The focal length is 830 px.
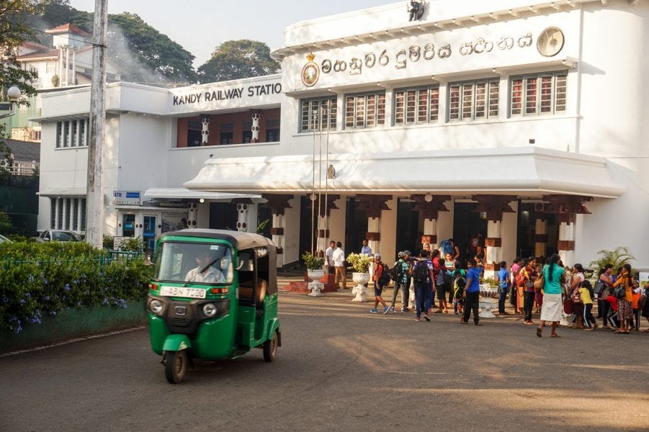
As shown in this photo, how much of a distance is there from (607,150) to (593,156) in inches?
28.9

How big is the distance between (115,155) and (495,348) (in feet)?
88.1

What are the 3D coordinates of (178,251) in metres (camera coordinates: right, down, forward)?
(-2.02, 0.49, 11.45)

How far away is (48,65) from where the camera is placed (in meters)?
67.5

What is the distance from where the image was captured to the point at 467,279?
18.3m

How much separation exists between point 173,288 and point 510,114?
17.1 metres

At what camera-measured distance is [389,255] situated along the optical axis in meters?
30.5

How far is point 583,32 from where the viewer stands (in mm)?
24141

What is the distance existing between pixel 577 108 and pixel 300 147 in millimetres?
10842

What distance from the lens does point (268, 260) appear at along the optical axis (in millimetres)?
12742

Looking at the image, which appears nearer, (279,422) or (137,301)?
(279,422)

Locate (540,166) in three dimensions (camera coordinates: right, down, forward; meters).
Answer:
(5.71, -1.30, 21.91)

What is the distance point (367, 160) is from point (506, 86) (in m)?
4.87

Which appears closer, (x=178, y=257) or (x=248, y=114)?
(x=178, y=257)

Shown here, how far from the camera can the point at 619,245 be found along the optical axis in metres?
24.0

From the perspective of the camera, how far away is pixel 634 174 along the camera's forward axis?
24.0 metres

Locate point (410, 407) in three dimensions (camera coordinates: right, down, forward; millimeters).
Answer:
(1021, 2268, 9797)

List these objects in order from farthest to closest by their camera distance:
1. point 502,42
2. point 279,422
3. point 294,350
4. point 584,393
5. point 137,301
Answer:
point 502,42 → point 137,301 → point 294,350 → point 584,393 → point 279,422

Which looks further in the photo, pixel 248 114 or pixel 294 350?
pixel 248 114

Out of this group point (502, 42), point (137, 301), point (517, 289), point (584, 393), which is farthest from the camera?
point (502, 42)

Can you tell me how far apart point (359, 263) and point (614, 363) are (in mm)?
10666

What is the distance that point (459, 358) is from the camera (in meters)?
13.7

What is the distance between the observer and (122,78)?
247 ft
